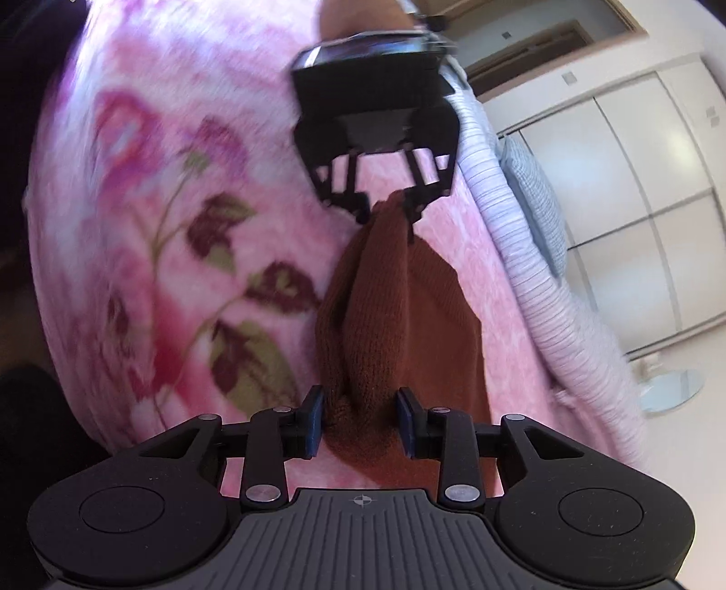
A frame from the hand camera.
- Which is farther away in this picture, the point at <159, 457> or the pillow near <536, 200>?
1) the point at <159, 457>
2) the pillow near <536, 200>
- 2
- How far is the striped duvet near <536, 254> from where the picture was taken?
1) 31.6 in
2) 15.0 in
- 1
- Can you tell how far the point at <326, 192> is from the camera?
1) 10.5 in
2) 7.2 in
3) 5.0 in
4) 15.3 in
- 1
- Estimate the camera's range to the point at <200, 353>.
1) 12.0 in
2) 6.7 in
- 2
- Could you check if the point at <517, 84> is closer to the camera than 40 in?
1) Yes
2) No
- 2
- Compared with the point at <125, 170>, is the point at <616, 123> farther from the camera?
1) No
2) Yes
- 2
